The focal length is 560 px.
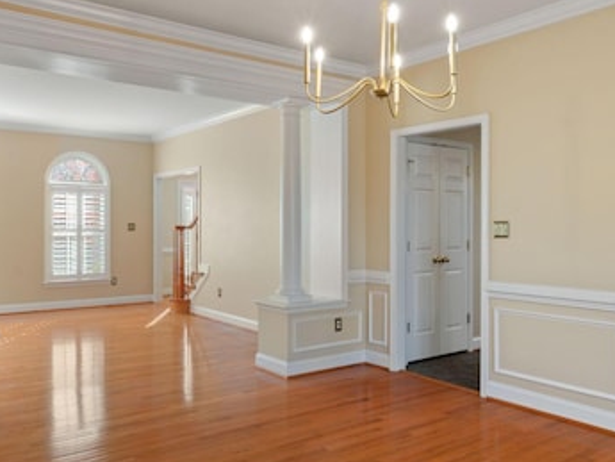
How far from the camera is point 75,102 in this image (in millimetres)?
6483

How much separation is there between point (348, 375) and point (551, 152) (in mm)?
2404

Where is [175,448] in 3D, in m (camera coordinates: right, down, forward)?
(-0.78, 1.28, 3.19)

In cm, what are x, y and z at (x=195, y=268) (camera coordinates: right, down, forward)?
(-179, 59, 862)

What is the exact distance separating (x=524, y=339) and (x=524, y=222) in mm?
852

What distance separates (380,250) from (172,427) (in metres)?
2.51

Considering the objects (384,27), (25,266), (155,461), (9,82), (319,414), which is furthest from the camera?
(25,266)

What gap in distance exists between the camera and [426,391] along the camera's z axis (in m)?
4.51

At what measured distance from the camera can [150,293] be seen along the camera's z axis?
29.9 ft

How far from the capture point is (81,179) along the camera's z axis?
8.46m

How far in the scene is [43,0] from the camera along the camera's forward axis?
3431mm

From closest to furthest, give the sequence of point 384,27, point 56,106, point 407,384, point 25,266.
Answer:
point 384,27 < point 407,384 < point 56,106 < point 25,266

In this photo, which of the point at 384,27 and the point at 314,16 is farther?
the point at 314,16

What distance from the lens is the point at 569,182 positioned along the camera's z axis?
156 inches

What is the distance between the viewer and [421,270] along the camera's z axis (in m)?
5.38

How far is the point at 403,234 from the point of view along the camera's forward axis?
5.13 m

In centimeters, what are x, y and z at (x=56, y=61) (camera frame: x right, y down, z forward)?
(-175, -117, 370)

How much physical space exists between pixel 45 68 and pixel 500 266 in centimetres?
368

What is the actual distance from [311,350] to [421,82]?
251 cm

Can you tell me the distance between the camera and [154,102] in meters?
6.60

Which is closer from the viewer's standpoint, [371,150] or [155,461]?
[155,461]

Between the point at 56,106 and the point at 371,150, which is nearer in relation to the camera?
the point at 371,150

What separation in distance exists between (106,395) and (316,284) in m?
2.22
